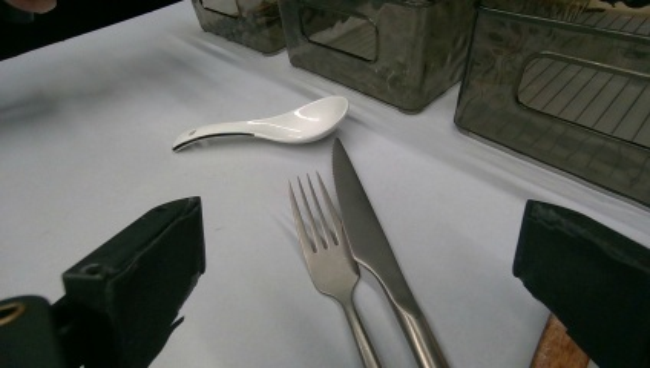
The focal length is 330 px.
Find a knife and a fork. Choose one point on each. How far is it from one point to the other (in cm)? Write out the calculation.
Knife: at (373, 255), depth ≈ 16.2 cm
Fork: at (333, 266), depth ≈ 16.2 cm
Offset in the image plane ≈ 2.0 cm
Depth offset = 16.2 − 16.2 = 0.0 cm
Total distance = √(offset in the image plane² + depth offset²) = √(2.0² + 0.0²) = 2.0 cm
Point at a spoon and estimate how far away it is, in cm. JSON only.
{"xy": [299, 126], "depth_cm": 23.0}
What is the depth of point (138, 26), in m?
0.470
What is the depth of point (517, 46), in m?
0.167
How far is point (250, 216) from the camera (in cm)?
19.3
